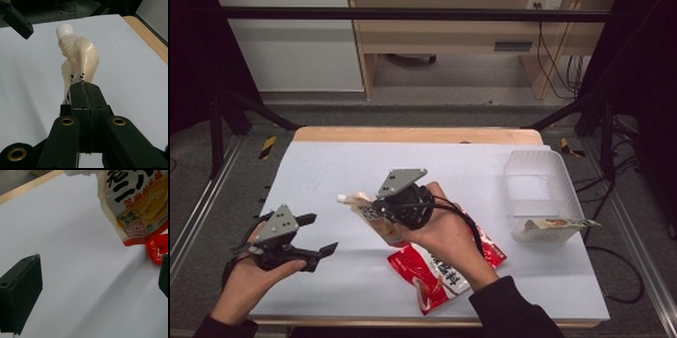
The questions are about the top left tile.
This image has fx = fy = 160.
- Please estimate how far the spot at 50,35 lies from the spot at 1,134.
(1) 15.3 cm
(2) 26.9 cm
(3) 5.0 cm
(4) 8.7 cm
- (2) 26.9 cm
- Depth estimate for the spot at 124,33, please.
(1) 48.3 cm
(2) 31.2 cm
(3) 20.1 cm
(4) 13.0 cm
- (1) 48.3 cm
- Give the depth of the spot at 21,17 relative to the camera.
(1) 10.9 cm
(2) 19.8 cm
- (2) 19.8 cm
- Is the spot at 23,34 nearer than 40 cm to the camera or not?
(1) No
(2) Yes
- (2) Yes
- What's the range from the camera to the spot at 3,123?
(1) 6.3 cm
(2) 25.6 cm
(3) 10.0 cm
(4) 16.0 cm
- (2) 25.6 cm
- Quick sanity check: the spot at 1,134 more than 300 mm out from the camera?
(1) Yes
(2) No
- (2) No
